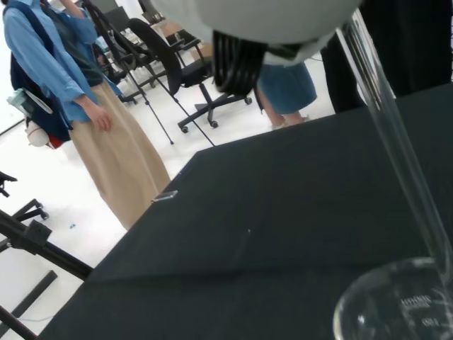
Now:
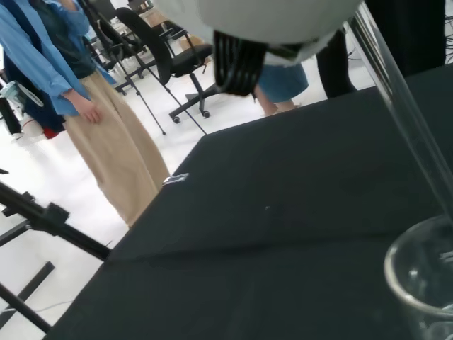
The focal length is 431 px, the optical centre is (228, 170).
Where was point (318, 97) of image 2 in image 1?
[326, 111]
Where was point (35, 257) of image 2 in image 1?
[36, 266]
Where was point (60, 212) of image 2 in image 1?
[41, 229]
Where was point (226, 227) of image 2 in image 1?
[206, 250]
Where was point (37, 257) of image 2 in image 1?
[38, 266]
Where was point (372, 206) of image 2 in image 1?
[352, 235]
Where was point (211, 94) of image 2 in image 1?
[220, 104]
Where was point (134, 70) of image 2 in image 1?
[146, 79]
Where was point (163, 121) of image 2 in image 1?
[172, 131]
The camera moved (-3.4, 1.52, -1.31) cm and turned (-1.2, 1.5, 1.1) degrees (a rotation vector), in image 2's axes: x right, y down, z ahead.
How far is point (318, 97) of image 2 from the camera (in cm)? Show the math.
Match in image 1: (326, 111)
Lens distortion: small
With the camera's turn undone = (326, 111) rotated by (1.2, -1.5, -1.1) degrees = (313, 100)
Parallax in x = 313 - 318 = -5 px, too small to triangulate
Depth ≈ 277.0 cm
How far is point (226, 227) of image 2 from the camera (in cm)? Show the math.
Match in image 1: (206, 250)
Lens distortion: small
With the camera's turn undone = (206, 250) rotated by (1.2, -1.5, -1.1) degrees = (196, 241)
Parallax in x = 196 - 226 = -30 px
Pixels from centre = 196 - 228 = -32 px
Depth = (focal length × move right - pixels from centre × move ahead) / parallax = (431 × (-3.4) - (-32) × (-1.31)) / (-30) = (-1465.4 - 41.92) / (-30) = -1507.32 / (-30) = 50.2 cm
